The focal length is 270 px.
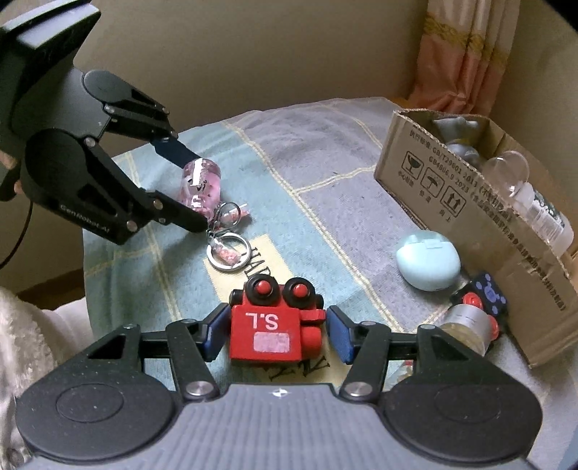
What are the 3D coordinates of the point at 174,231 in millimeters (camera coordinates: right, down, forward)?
(-81, -13, 199)

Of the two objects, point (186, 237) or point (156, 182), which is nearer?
point (186, 237)

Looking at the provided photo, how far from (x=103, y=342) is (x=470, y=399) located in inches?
4.20

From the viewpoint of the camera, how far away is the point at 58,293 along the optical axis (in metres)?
0.628

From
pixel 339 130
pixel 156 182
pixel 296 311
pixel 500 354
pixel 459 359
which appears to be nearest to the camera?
pixel 459 359

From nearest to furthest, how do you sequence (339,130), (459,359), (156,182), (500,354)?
(459,359), (500,354), (156,182), (339,130)

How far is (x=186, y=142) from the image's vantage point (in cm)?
27.3

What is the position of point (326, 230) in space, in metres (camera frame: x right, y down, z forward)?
(0.037, -0.014, 0.211)

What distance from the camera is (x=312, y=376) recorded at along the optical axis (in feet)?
0.474

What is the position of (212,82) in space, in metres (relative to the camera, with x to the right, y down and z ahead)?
(-0.133, -0.327, 0.449)

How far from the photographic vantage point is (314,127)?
30.1 centimetres

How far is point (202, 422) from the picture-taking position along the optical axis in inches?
1.75

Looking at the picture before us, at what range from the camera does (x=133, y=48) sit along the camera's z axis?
0.322 m

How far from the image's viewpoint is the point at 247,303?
0.133 m

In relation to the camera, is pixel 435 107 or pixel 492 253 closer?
pixel 492 253

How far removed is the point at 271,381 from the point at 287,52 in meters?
0.577

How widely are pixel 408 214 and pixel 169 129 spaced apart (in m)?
0.220

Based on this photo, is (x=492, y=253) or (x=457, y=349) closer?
(x=457, y=349)

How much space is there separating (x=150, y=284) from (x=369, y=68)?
686 mm

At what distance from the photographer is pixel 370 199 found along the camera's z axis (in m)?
0.237

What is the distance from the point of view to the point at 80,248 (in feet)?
1.939

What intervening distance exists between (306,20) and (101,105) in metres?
0.488

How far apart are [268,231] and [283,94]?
0.467 meters
